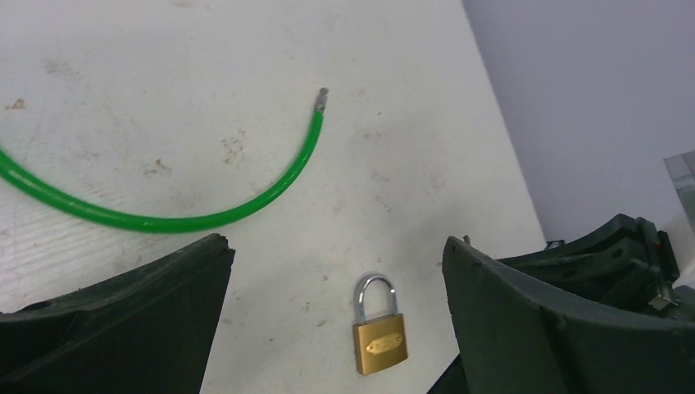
**Question:** In cm, what is the displacement from the camera's optical center to the silver shackle? Use the axes x right, y up, z forward.
**Answer:** [2.5, -8.6, 39.6]

**Question:** Output the position of the brass padlock relative to the camera: x, y, z in cm, axes x right, y up, z forward.
**Answer:** [3.7, -14.2, 38.3]

